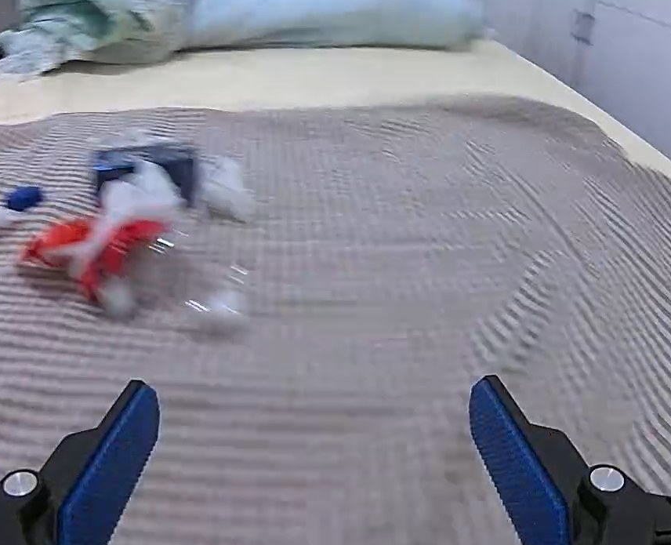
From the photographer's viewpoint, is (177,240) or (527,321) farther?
(177,240)

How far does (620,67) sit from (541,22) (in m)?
0.657

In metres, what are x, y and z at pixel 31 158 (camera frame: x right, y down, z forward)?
(-0.456, -0.170, 0.609)

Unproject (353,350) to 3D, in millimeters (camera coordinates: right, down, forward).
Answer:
(15, 61, 375)

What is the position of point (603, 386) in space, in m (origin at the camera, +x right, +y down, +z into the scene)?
(0.227, 0.097, 0.355)

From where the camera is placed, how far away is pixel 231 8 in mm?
1141

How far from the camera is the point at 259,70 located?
1.027 m

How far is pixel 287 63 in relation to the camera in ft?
3.579

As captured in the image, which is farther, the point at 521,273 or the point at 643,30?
the point at 643,30

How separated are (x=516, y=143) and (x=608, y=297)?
0.388 meters

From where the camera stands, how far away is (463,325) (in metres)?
0.407

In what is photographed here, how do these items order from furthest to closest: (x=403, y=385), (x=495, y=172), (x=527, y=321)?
(x=495, y=172), (x=527, y=321), (x=403, y=385)

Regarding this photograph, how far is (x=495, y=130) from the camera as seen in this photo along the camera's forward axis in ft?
2.586

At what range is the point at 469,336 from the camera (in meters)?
0.396

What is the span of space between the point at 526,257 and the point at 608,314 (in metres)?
0.112

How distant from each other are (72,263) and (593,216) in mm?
618

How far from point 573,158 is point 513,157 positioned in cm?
11.9

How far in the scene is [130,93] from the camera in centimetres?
88.2

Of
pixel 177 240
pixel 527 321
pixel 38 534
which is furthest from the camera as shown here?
pixel 177 240

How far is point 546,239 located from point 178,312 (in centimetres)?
41.4

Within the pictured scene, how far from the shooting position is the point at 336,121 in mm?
769

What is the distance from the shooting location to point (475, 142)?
29.17 inches

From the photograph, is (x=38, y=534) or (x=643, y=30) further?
(x=643, y=30)
